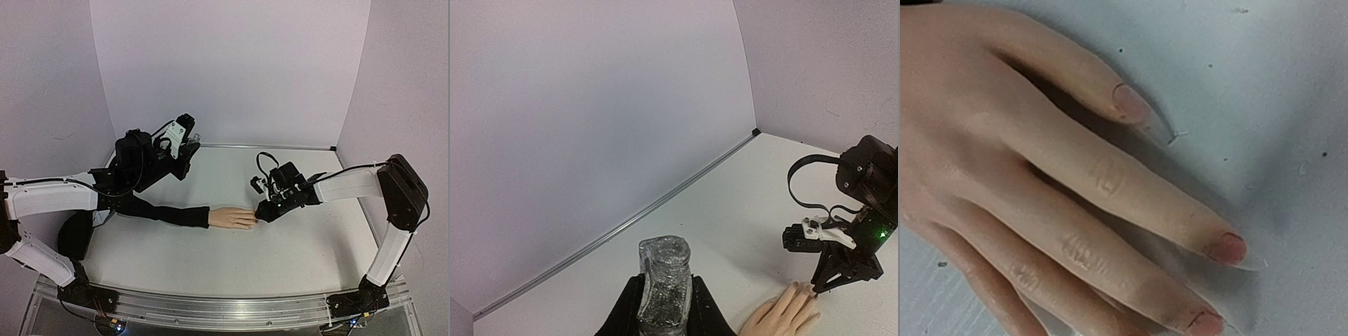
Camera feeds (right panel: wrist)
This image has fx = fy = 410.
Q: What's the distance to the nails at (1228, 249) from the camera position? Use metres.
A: The nails at (1228, 249) sits about 0.115 metres away.
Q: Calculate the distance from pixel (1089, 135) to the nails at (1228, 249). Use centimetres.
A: My estimate is 5.2 centimetres.
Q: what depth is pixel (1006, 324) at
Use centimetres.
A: Maybe 12.9 centimetres.
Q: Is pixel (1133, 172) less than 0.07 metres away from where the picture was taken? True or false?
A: False
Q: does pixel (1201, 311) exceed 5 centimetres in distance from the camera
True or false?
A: True
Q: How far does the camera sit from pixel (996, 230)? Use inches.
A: The camera is 4.8 inches from pixel (996, 230).
